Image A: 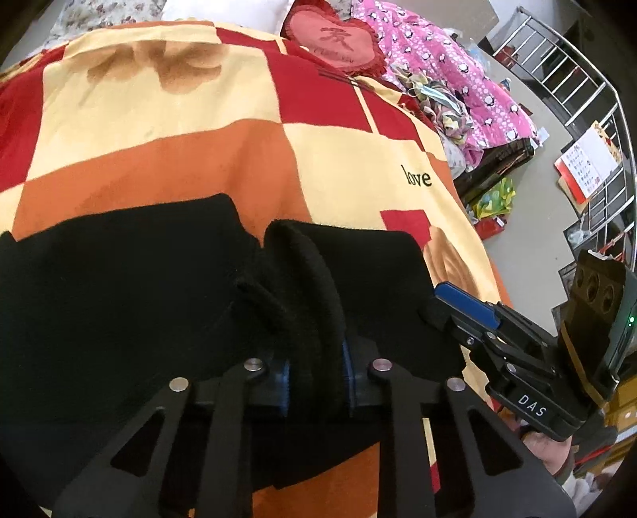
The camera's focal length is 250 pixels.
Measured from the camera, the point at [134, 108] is 13.6cm away.
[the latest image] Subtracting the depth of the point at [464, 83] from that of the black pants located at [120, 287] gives -59.8cm.
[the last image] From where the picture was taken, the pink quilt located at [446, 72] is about 71.5cm away.
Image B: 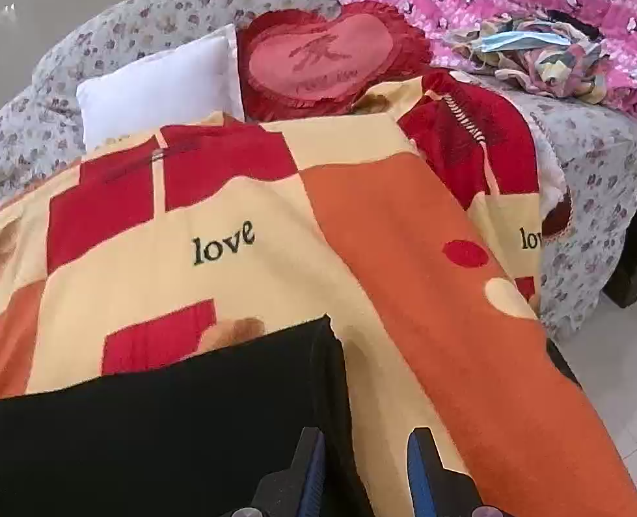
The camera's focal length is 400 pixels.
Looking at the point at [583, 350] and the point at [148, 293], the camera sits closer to the point at [148, 293].
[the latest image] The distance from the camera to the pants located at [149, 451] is 15.4cm.
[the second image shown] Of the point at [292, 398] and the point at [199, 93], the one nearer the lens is the point at [292, 398].
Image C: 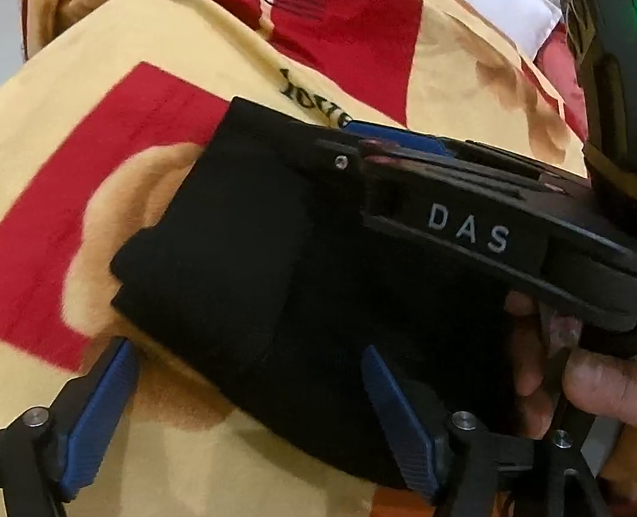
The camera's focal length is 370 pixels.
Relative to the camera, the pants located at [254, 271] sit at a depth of 11.8cm.
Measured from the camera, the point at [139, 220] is 13.1cm away.
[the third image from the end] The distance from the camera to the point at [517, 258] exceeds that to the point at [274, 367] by 137.7cm.
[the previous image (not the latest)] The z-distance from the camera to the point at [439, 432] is 14.4cm.
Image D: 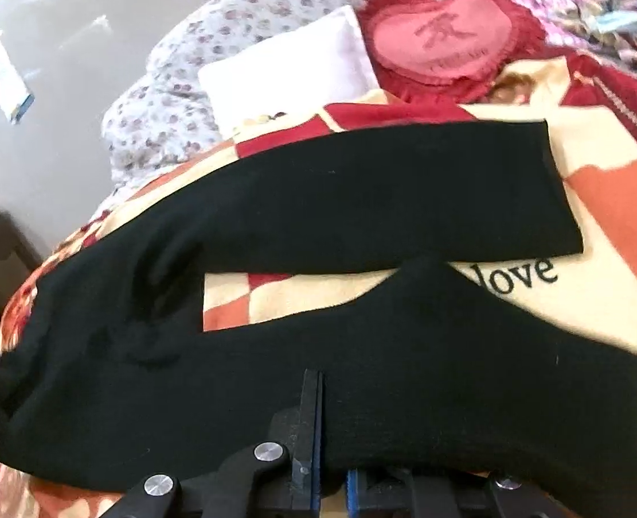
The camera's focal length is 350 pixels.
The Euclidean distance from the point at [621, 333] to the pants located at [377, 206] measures 17.5cm.
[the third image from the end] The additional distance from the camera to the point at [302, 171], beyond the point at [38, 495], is 18.0cm.
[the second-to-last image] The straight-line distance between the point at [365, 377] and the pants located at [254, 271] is 5.1cm.
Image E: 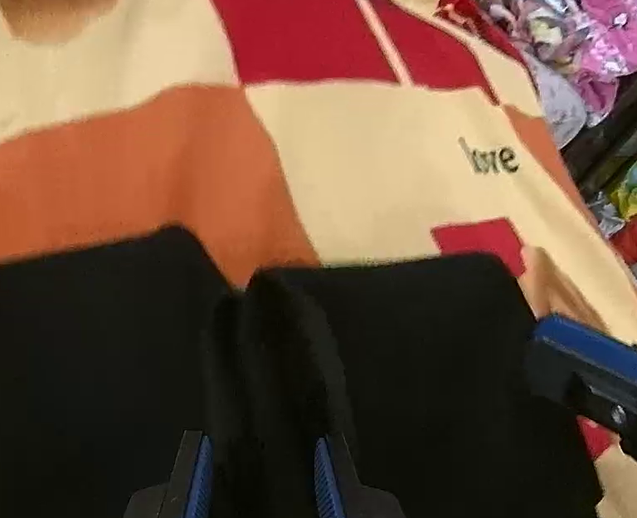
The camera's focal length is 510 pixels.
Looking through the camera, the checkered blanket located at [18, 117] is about 19.6cm away.
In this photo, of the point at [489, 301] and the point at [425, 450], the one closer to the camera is the point at [425, 450].
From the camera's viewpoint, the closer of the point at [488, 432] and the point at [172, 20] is the point at [488, 432].
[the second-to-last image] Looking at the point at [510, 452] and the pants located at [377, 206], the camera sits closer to the point at [510, 452].
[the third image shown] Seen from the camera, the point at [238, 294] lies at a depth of 10.8cm.
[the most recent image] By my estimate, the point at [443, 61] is 37.5cm from the camera.
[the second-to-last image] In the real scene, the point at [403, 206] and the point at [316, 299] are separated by 8.5cm, point to point.
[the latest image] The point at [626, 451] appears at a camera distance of 13.4cm.
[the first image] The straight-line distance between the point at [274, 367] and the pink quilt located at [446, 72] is 121.9cm.
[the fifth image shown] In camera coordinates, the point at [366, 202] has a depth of 26.9cm.
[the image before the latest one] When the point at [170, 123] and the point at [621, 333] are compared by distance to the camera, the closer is the point at [621, 333].
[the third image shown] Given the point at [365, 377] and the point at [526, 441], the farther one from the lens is the point at [365, 377].
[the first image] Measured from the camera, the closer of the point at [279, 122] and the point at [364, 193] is the point at [279, 122].
